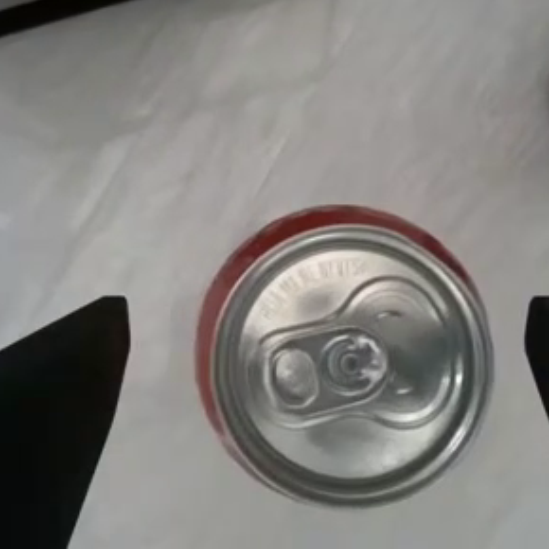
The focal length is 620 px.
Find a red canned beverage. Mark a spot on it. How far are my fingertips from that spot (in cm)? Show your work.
Where the fingertips would meet: at (323, 321), depth ≈ 11.0 cm
Red canned beverage: at (343, 370), depth ≈ 11.6 cm
Ahead = object depth - fingertip depth = 11.6 - 11.0 = 0.6 cm
Right of the fingertips ≈ 0.4 cm
Down from the fingertips ≈ 1.0 cm
Total distance = √(ahead² + right² + down²) = √(0.6² + 0.4² + 1.0²) = 1.2 cm
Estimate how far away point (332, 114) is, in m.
0.25
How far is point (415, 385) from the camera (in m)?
0.12
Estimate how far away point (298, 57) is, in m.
0.25
